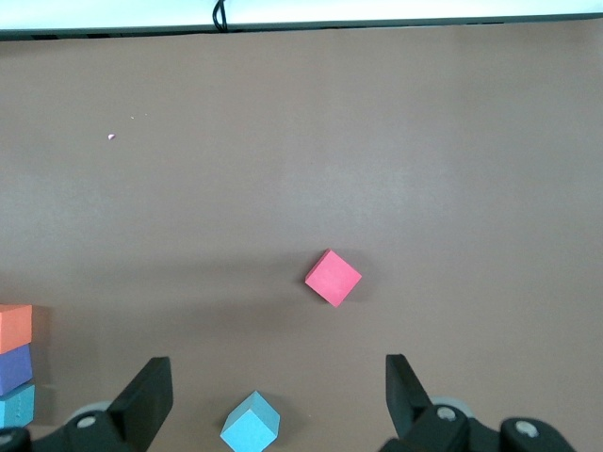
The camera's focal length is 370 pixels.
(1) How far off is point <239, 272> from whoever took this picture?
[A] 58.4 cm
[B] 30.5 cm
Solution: [A] 58.4 cm
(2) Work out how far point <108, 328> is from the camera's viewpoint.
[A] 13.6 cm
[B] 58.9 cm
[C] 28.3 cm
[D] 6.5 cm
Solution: [B] 58.9 cm
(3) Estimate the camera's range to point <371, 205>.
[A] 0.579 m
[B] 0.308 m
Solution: [A] 0.579 m
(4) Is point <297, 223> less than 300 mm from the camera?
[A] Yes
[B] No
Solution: [B] No
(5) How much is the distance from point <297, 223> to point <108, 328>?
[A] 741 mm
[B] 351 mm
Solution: [B] 351 mm
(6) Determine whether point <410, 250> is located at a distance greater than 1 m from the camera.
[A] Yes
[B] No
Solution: [B] No
